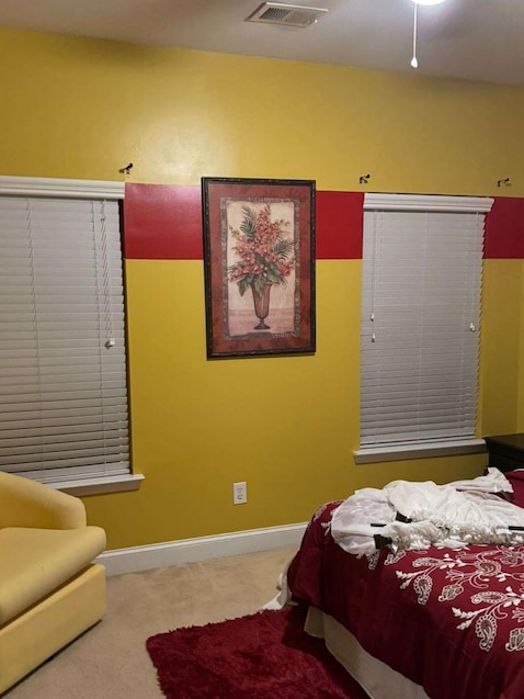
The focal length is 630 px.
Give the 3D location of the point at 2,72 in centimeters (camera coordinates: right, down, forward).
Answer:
(-122, -130, 297)

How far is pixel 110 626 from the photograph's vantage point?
2.83 meters

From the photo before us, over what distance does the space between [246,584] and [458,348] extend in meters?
2.01

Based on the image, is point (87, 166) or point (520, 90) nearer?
point (87, 166)

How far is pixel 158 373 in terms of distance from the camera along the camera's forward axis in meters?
3.38

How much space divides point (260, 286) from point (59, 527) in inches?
65.1

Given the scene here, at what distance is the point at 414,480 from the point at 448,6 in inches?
103

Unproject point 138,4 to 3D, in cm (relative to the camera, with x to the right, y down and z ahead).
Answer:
(-53, -147, 274)

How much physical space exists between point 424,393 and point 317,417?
75cm

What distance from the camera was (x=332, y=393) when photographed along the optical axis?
379 cm

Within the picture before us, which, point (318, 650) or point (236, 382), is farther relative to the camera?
point (236, 382)

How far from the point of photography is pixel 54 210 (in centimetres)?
313

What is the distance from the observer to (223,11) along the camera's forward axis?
2.83m

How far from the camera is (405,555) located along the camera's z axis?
7.17ft

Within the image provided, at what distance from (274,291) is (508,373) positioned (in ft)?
5.76

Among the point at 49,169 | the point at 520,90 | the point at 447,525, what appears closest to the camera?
the point at 447,525

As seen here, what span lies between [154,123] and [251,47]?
2.08ft

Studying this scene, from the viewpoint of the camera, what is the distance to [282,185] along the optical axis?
140 inches

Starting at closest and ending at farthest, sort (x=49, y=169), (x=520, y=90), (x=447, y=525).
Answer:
(x=447, y=525), (x=49, y=169), (x=520, y=90)

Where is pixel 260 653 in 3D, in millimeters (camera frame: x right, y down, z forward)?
(-7, 1277, 2581)

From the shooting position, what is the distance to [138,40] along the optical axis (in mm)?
3159

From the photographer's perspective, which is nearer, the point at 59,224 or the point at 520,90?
the point at 59,224

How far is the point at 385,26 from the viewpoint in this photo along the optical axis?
306 cm
